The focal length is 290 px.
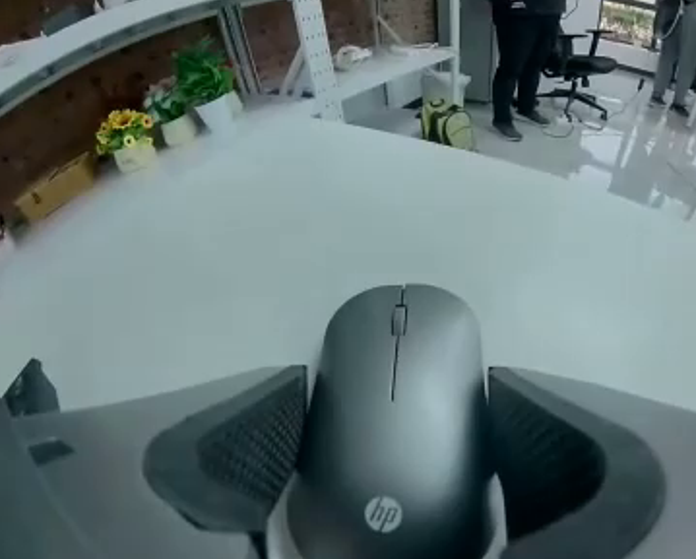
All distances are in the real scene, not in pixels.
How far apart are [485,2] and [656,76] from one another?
1.94 meters

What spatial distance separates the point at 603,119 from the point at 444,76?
1.41 m

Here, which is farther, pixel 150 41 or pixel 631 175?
pixel 631 175

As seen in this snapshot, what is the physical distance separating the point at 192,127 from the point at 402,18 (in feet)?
5.73

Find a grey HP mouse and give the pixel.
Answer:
[398, 435]

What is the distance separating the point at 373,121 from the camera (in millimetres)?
1620

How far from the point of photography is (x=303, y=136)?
0.956ft

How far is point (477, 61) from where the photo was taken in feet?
5.60

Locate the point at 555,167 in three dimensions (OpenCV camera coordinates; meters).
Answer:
(1.159, -0.599, 1.302)

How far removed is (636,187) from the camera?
42.16 inches

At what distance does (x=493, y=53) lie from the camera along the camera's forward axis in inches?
62.64

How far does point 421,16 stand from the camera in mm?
1632

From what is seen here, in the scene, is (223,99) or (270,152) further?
(223,99)

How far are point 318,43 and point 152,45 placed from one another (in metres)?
0.74

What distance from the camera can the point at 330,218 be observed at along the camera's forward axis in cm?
19.2

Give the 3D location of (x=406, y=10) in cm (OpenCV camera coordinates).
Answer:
(34.8, -190.8, 153.0)

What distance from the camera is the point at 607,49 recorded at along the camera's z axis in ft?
7.07
